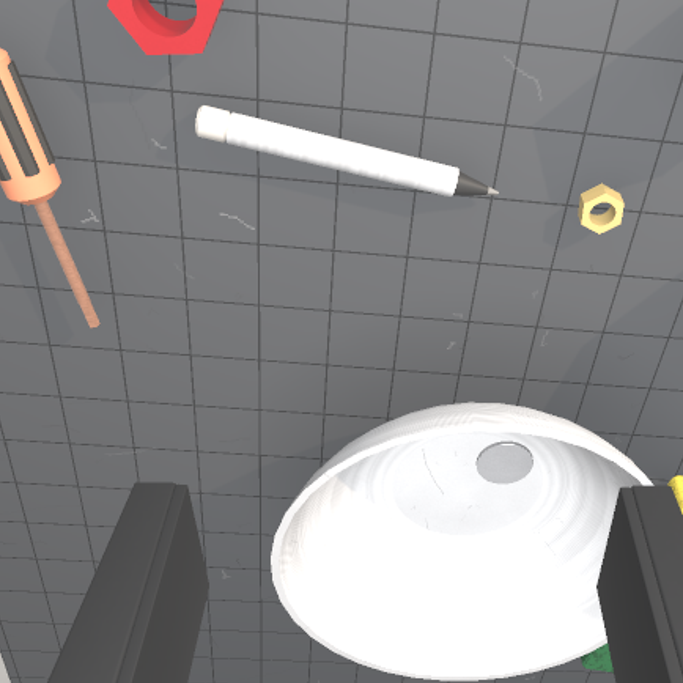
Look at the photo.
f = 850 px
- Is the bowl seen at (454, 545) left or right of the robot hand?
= right
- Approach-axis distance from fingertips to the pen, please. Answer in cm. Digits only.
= 16.3
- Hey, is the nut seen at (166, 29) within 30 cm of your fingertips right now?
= yes
